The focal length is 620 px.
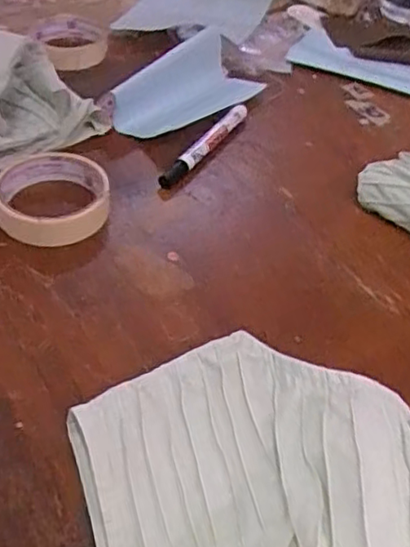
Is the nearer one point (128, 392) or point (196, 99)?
point (128, 392)

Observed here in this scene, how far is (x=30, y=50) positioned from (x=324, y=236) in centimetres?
31.3

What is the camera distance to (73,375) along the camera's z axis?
39.3 centimetres

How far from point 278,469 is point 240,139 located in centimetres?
33.4

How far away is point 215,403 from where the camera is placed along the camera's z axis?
0.372m

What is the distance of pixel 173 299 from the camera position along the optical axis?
1.454 feet

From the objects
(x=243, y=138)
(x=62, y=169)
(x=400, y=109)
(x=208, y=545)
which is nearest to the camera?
(x=208, y=545)

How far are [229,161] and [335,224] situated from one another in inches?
4.46

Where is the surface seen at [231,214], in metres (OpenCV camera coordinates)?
(0.022, -0.049, 0.514)

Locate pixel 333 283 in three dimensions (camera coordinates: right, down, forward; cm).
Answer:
(9.7, 0.7, 46.9)

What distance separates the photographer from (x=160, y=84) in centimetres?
59.4

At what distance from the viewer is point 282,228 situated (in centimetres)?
50.5

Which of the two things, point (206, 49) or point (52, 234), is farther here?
point (206, 49)

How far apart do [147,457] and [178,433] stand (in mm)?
24

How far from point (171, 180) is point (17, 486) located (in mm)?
287

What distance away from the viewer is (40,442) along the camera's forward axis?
14.19 inches

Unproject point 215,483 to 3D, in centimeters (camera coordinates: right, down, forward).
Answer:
(0.6, 11.4, 34.6)

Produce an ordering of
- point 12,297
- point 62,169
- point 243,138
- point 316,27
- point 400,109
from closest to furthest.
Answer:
point 12,297, point 62,169, point 243,138, point 400,109, point 316,27

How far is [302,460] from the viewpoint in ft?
1.103

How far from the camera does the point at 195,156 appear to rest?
1.809ft

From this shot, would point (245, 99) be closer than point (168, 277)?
No

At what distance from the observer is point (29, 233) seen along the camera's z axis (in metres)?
0.468

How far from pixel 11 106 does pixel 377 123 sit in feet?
1.189
